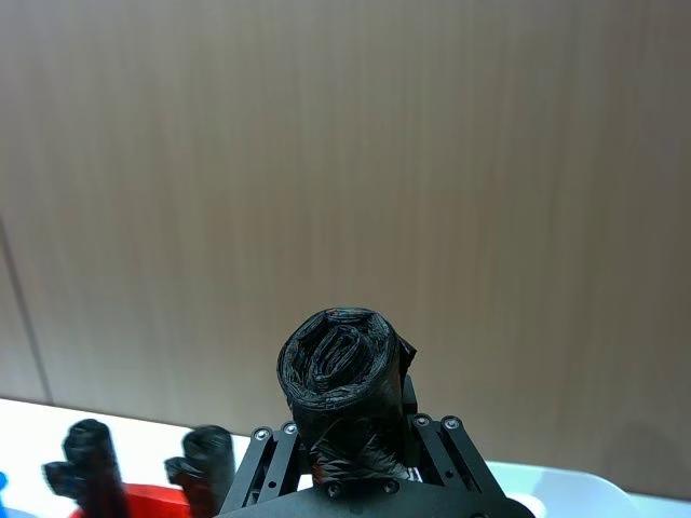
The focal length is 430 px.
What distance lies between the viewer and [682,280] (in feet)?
1.279

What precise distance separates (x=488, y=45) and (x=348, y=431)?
365 millimetres

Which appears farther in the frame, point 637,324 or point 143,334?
point 143,334

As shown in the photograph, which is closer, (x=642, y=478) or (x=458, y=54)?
(x=458, y=54)

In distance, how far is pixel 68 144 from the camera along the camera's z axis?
19.88 inches

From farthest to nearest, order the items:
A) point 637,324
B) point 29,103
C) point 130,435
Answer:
point 130,435 → point 29,103 → point 637,324

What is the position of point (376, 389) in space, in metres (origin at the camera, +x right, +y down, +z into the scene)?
(0.009, 0.035, 0.115)

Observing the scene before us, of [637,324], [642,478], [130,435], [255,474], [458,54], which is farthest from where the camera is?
[130,435]

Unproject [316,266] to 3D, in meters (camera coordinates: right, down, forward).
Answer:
(-0.030, 0.007, 0.475)

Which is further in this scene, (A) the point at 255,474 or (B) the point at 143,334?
(B) the point at 143,334

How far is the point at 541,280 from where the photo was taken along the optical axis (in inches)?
16.55

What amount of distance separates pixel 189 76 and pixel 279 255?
8.32 inches

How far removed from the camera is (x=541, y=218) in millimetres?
403

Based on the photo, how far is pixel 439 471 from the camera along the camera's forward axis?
122mm

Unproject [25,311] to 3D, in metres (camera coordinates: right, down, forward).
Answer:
(-0.457, 0.075, 0.605)

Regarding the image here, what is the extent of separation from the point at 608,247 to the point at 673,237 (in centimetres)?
5.3

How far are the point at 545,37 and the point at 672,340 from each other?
0.310 meters

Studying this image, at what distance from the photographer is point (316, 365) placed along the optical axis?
0.402ft

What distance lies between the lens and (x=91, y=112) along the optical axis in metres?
0.485

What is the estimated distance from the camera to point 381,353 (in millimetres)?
123

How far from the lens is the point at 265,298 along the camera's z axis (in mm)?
505

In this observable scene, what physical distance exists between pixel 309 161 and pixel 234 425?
0.377 m

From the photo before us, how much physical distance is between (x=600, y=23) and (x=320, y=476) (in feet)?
1.314
